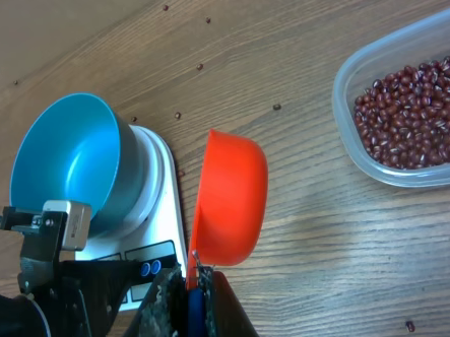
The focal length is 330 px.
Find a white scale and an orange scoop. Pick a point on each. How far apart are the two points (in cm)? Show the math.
White scale: pixel (146, 240), depth ≈ 36.7 cm
Orange scoop: pixel (232, 195), depth ≈ 12.5 cm
Difference across the image ≈ 10.1 cm
Depth difference = 36.7 - 12.5 = 24.2 cm
Total distance = √(difference across the image² + depth difference²) = √(10.1² + 24.2²) = 26.2 cm
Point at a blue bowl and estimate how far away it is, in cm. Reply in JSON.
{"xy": [78, 164], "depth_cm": 42.2}
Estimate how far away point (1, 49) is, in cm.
56.7
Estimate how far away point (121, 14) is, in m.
0.529
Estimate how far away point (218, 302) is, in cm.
7.1
